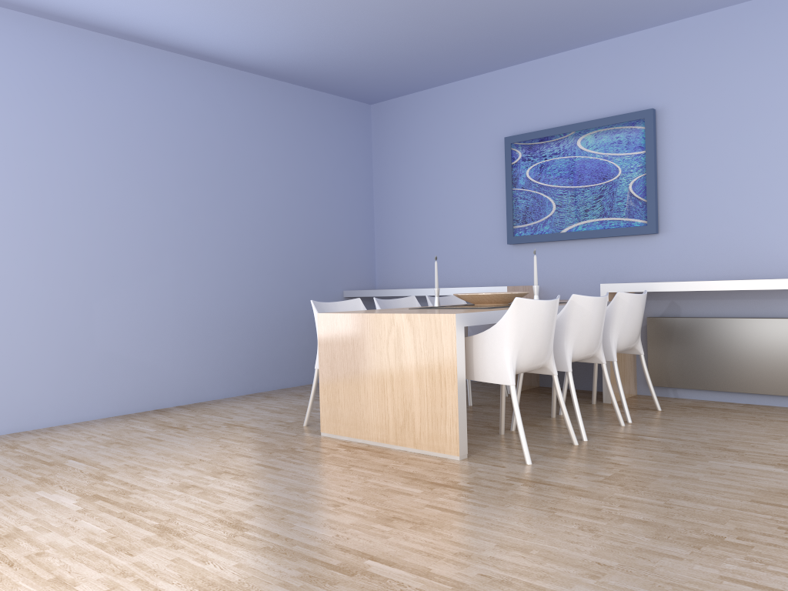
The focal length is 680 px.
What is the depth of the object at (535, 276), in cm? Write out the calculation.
Edge pixels: (535, 251), (535, 299)
True size ≈ 29.4 cm
Size in pixels = 299 − 251 = 48 px
Distance = focal length × true size / size in pixels = 680 × 29.4 / 48 = 416.5 cm
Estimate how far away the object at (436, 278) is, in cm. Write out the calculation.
Edge pixels: (436, 257), (436, 306)
True size ≈ 33.6 cm
Size in pixels = 306 − 257 = 49 px
Distance = focal length × true size / size in pixels = 680 × 33.6 / 49 = 466.3 cm
